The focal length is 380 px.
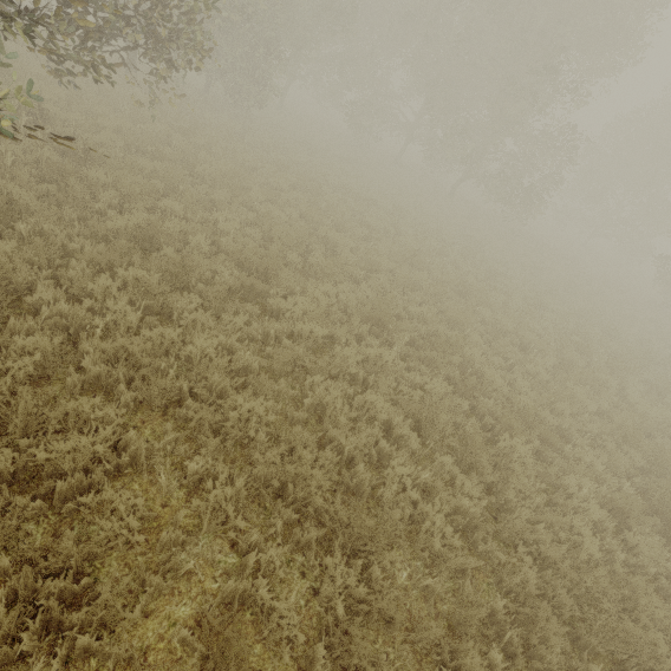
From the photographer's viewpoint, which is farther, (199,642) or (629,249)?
(629,249)

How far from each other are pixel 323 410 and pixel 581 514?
164 inches

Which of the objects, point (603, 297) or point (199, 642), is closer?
point (199, 642)

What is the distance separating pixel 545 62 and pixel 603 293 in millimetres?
11507

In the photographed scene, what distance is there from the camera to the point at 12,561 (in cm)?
291

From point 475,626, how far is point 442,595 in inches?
21.6

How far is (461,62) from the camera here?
72.6ft

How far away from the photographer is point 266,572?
3.79 meters

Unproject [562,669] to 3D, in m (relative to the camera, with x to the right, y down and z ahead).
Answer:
(2.44, 3.59, 4.26)

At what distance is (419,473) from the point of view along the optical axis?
16.7 ft

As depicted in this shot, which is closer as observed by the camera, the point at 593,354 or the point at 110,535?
the point at 110,535

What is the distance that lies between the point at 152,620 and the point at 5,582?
3.85 ft

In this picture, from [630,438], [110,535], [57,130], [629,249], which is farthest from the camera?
[629,249]

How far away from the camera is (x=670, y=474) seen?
26.6ft

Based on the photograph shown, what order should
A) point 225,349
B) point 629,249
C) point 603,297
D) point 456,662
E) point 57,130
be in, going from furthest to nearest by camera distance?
1. point 629,249
2. point 603,297
3. point 57,130
4. point 225,349
5. point 456,662

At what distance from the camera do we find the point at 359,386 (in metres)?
6.13

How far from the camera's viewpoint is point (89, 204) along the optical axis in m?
7.18

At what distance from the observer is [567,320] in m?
13.5

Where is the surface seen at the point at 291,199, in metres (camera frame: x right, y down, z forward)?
(-1.43, -4.35, 11.82)

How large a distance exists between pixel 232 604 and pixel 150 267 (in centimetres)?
501

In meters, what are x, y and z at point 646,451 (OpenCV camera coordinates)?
(6.22, 2.32, 7.81)

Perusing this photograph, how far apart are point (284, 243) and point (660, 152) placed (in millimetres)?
30520
